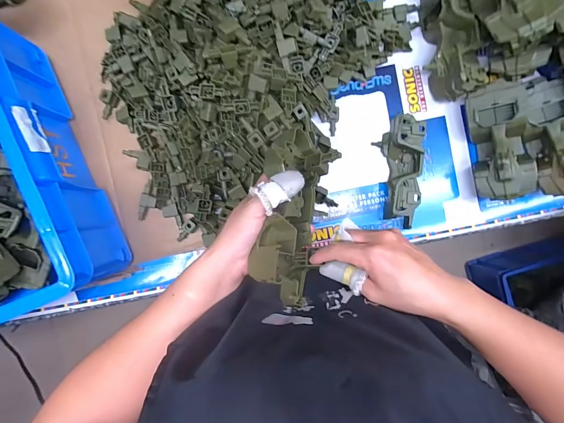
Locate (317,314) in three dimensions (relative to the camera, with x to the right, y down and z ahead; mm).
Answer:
(32, 92, 268)

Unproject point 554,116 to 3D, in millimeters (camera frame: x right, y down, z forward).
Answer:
(420, -147, 447)

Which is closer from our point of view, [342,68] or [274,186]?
[274,186]

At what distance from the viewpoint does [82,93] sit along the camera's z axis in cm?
51.4

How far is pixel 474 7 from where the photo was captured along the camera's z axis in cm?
43.5

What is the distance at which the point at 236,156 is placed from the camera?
0.452 meters

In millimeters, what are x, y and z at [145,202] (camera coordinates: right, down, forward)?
(-220, -15, 496)

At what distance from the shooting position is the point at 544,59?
1.394 ft

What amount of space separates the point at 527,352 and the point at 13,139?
0.570 metres

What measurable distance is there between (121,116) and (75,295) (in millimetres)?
310

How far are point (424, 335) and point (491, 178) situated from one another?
0.345m

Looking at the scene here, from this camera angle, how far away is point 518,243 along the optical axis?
114.3 centimetres

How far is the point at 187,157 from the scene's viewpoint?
0.468 meters

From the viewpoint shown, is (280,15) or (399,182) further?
(399,182)

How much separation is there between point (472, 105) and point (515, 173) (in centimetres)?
12.3

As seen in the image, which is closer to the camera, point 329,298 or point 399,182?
point 329,298

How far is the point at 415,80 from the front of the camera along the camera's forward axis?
50.5 centimetres

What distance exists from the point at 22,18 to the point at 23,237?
345mm

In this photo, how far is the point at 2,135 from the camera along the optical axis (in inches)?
14.31

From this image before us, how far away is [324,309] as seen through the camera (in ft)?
0.916

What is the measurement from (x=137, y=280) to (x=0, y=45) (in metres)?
0.377

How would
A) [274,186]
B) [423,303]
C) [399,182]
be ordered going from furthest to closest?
[399,182] → [274,186] → [423,303]

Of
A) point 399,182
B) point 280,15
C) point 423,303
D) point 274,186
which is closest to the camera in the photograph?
point 423,303
